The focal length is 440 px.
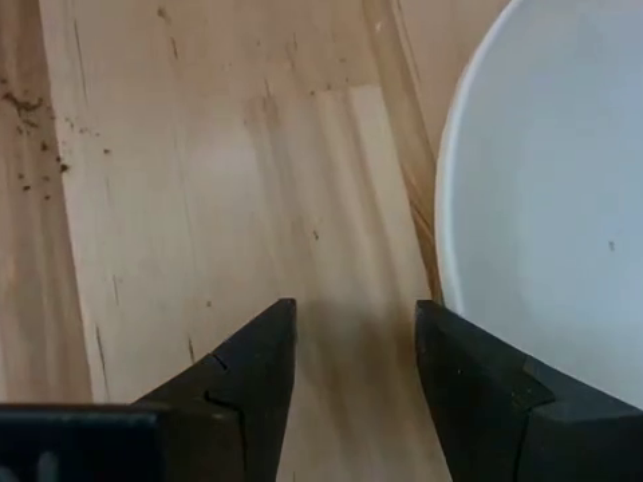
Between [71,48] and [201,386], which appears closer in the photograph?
[201,386]

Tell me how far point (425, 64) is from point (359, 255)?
0.206 ft

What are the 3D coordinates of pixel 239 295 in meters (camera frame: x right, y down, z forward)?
(-0.021, 0.014, 0.112)

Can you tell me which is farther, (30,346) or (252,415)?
(30,346)

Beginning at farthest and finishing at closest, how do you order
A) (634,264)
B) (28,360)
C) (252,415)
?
(634,264)
(28,360)
(252,415)

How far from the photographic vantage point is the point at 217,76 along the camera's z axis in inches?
4.74

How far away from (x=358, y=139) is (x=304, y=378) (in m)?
0.067

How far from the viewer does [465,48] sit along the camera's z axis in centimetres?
13.6

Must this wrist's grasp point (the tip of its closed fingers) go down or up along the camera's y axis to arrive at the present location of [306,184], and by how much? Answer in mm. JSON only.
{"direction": "up", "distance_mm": 36}

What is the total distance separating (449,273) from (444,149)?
0.103 ft

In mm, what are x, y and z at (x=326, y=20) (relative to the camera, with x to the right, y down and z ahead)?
(1, -66, 129)

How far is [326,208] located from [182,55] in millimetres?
58

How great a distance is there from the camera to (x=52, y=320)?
0.339 ft

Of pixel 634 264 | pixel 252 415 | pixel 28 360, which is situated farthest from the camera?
pixel 634 264

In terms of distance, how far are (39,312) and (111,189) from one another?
0.034 metres

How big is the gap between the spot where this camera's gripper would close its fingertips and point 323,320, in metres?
0.011

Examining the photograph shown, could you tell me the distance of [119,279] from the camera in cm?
10.7

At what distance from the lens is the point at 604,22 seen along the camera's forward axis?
12.5 centimetres

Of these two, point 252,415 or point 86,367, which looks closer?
point 252,415

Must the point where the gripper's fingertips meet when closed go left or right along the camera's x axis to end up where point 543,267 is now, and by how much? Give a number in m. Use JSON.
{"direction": "right", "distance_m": 0.049}

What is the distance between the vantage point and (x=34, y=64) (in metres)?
0.113

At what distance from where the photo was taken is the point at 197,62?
12.0 centimetres

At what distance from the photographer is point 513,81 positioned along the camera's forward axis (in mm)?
116

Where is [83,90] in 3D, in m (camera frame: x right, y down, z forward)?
(-0.062, -0.040, 0.113)

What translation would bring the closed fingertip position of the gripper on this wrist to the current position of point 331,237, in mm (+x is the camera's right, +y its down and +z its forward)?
(-7, -21, 9)

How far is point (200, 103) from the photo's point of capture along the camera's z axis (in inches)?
4.65
